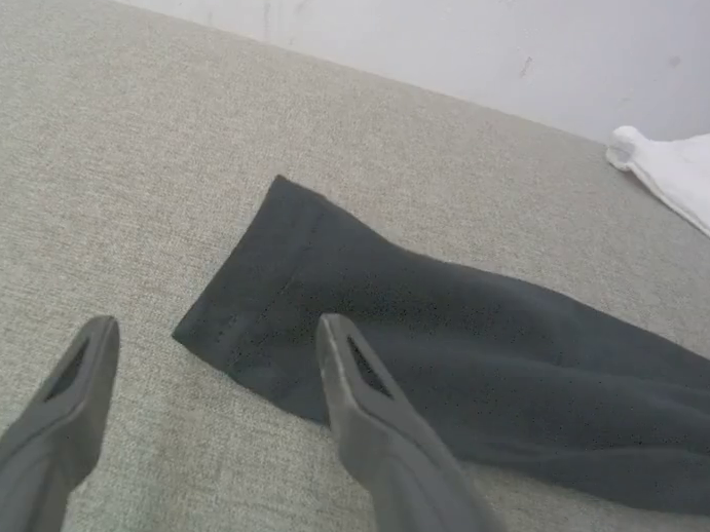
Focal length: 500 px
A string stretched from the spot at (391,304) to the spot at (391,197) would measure 82 mm.
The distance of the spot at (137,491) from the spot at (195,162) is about 150 mm.
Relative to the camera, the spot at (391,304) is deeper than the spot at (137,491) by 60 mm.
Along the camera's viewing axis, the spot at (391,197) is 254 mm out.
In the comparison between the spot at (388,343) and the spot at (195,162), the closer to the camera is the spot at (388,343).
